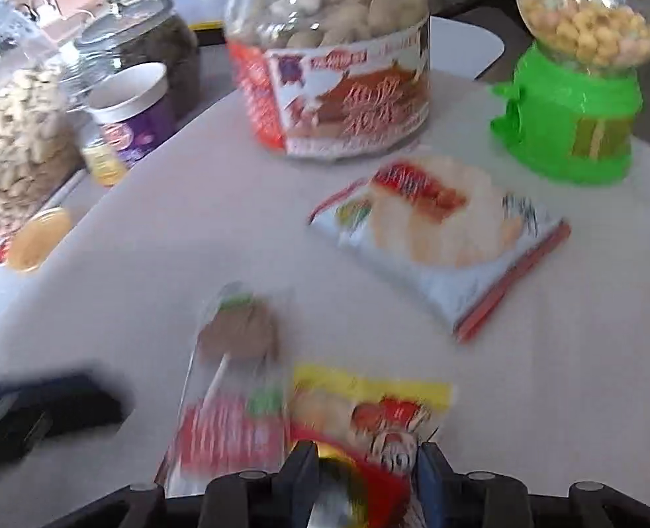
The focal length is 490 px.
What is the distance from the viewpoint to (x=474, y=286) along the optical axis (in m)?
0.201

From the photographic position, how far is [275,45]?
23.8 cm

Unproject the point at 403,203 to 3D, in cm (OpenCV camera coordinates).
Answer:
(3.7, -2.9, 23.3)

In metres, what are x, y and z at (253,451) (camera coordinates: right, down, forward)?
(-0.025, 0.063, 0.157)

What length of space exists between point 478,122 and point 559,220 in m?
0.106

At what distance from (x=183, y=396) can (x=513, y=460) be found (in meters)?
0.138

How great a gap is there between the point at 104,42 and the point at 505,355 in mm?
533

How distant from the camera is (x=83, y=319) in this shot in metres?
0.242

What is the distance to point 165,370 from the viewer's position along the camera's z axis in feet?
0.701

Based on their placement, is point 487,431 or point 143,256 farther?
point 143,256

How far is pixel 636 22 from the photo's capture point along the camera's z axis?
184 millimetres

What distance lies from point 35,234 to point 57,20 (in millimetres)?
1647

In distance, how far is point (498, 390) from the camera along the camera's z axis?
7.26 inches

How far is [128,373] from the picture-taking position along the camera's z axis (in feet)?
0.707

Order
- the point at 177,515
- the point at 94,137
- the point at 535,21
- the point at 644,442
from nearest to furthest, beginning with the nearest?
the point at 177,515 < the point at 644,442 < the point at 535,21 < the point at 94,137

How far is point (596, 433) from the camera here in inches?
6.50

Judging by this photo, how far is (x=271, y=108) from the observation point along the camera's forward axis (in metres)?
0.269

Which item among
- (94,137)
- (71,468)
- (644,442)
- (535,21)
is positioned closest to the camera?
(644,442)

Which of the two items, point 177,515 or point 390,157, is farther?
point 390,157

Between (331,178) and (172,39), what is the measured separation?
0.384m

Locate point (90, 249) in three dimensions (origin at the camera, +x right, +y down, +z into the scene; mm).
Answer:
(-142, -13, 276)

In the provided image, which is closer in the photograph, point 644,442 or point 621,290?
point 644,442

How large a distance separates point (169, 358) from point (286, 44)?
0.164 m
